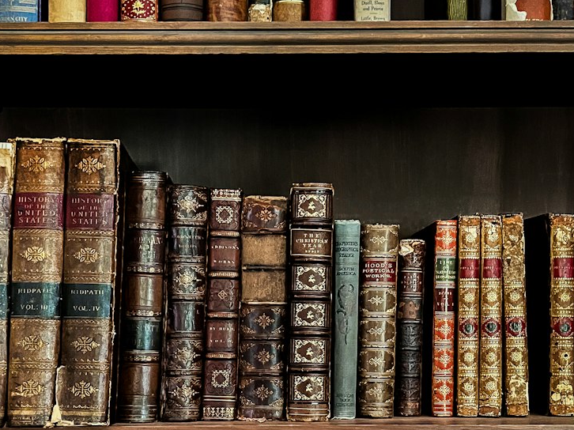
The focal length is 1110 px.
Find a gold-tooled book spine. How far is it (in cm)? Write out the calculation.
Pixel: (36, 280)
Edge pixels: (30, 424), (41, 139)
Apparent size = sqrt((41 - 30)^2 + (424 - 139)^2) = 285 px
Real size: about 24.7 cm
Distance = focal length * real size / apparent size = 1110 * 24.7 / 285 = 96.2 cm
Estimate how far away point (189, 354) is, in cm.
99.6
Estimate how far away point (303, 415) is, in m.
0.983
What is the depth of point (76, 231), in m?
0.966
